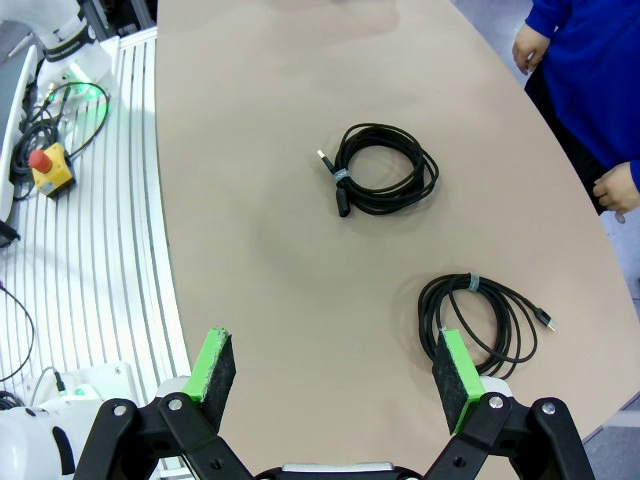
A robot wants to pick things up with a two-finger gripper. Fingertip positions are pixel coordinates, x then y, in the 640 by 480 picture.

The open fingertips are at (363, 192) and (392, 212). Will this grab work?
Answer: No

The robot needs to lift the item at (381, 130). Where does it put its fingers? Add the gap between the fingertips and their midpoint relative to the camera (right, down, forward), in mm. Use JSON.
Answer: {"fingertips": [[398, 175], [441, 189]], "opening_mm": 58, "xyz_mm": [126, -82, 439]}

